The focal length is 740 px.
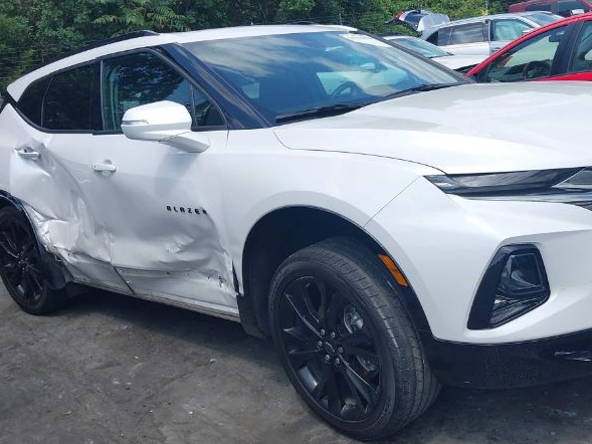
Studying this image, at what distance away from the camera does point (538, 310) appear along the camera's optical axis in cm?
254

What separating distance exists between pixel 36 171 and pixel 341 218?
2.67m

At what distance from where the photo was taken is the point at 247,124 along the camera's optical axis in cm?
337

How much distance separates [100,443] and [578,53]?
15.6 feet

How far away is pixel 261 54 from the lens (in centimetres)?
385

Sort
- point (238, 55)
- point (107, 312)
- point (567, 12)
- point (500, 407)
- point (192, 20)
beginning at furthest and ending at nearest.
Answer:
point (192, 20), point (567, 12), point (107, 312), point (238, 55), point (500, 407)

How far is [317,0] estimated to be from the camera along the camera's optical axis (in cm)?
2477

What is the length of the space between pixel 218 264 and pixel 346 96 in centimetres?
103

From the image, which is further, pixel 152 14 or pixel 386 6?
pixel 386 6

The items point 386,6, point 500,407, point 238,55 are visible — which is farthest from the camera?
point 386,6

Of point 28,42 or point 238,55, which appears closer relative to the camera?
point 238,55

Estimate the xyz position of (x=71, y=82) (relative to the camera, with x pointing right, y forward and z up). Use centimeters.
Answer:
(-137, 465, 85)

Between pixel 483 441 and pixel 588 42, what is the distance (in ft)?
13.5

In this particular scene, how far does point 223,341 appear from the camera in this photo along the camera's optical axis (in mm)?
4387

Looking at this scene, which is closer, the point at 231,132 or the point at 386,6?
the point at 231,132

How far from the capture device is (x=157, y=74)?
12.8 ft

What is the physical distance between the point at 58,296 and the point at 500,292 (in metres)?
3.46

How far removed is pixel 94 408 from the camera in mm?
3758

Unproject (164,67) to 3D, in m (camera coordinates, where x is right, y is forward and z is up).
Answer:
(-0.67, 3.86, 0.79)

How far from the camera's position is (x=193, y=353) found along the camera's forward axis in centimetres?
426

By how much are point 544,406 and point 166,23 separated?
19056mm

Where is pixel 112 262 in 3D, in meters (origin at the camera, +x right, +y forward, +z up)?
(-1.03, 4.23, -0.23)

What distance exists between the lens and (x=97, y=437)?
3455 mm
